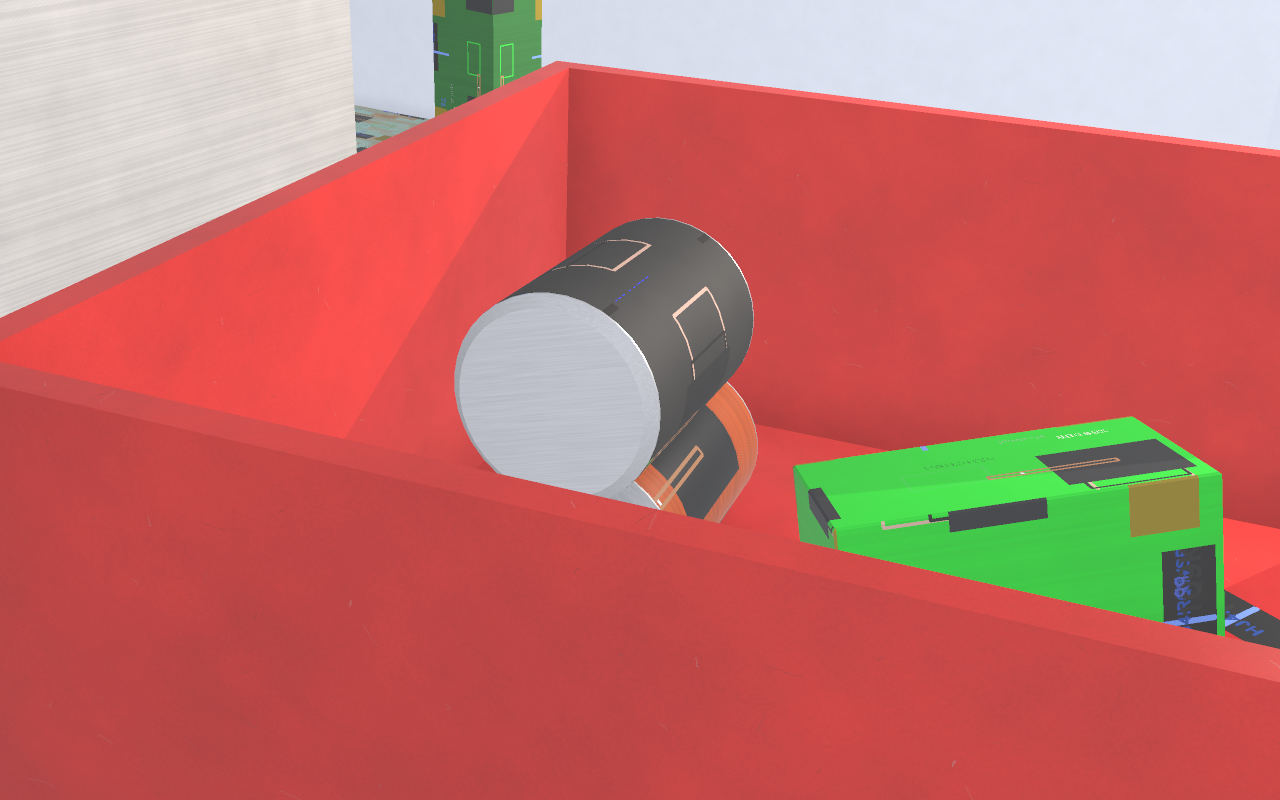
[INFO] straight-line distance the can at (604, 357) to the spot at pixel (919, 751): 195 mm
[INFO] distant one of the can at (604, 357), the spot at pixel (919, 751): the can at (604, 357)
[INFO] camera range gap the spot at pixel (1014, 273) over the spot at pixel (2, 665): 253 mm
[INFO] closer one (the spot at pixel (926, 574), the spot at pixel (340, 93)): the spot at pixel (926, 574)
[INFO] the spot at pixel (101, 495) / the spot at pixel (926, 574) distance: 200 mm
